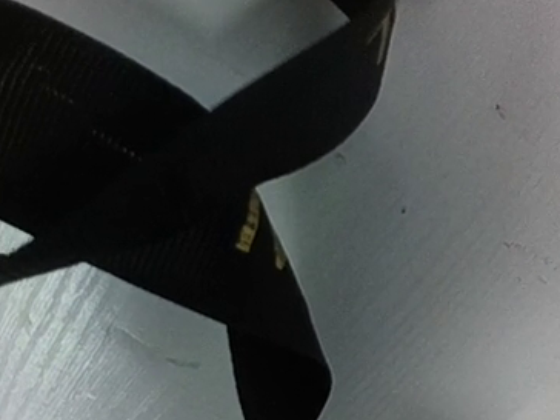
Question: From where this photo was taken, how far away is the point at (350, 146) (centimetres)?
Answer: around 8.7 centimetres

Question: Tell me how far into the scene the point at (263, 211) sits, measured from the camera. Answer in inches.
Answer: around 3.4 inches

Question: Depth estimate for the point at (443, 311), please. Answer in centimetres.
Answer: around 9.6 centimetres

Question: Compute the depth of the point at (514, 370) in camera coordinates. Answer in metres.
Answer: around 0.102 metres

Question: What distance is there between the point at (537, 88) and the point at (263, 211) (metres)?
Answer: around 0.054 metres

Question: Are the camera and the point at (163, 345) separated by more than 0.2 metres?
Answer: no

